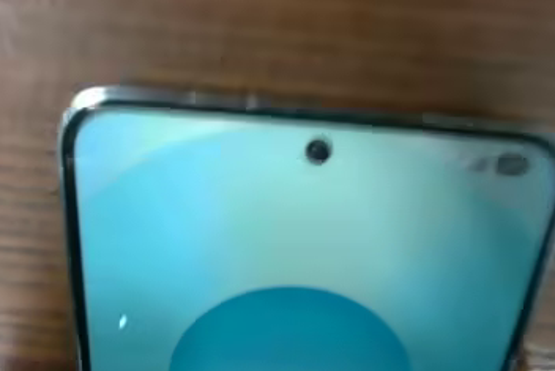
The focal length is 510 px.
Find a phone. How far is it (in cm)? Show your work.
Position in the image: (311, 247)
Edge pixels: (74, 305), (530, 305)
Size in the image = 530 - 74 = 456 px
True size ≈ 7.2 cm
Distance from the camera = focal length × true size / size in the image = 510 × 7.2 / 456 = 8.1 cm
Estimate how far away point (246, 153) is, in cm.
7.0
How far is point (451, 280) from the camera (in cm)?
7.7
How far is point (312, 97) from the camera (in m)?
0.07
